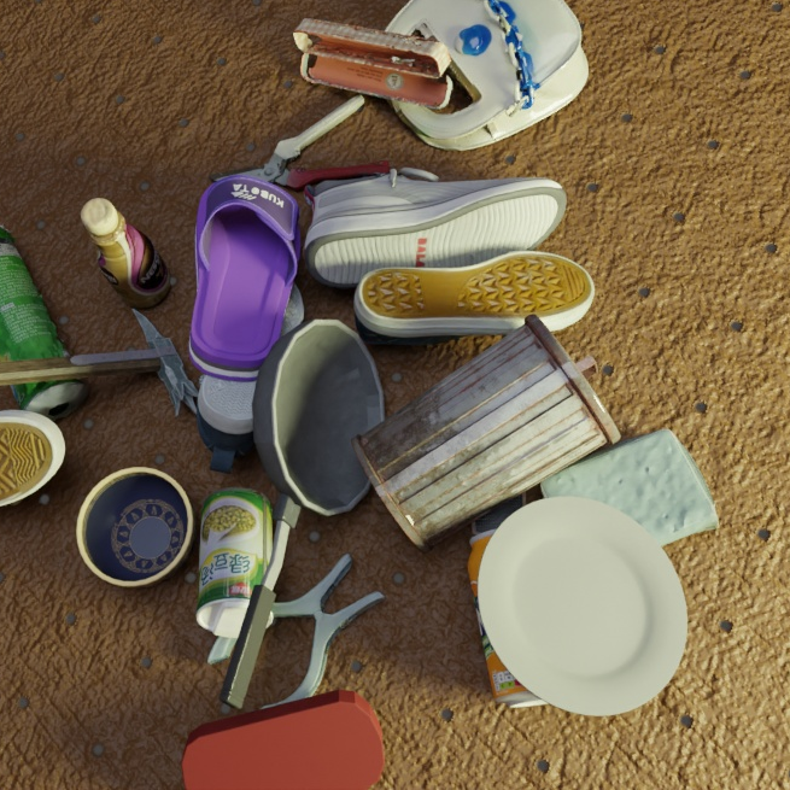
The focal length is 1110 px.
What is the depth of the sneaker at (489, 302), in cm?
106.0
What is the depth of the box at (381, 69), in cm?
116.9
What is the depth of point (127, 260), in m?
1.079
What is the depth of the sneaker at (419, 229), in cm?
110.6
